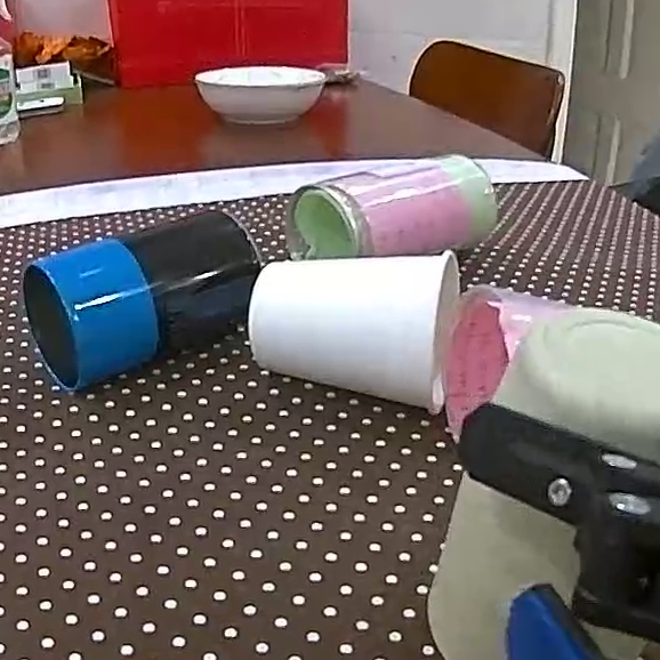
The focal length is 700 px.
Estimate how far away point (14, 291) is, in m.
0.44
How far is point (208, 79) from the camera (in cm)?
81.8
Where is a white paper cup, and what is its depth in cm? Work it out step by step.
Position in the image: (343, 323)
Opposite edges: (251, 303), (450, 333)
Span in the image = √((450 - 251)² + (333 - 303)²) = 201 px
Physical span ≈ 9.1 cm
Depth = focal length · physical span / span in the image = 700 · 9.1 / 201 = 31.7 cm
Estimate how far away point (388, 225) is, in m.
0.39
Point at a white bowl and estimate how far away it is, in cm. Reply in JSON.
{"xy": [247, 96], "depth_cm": 79.6}
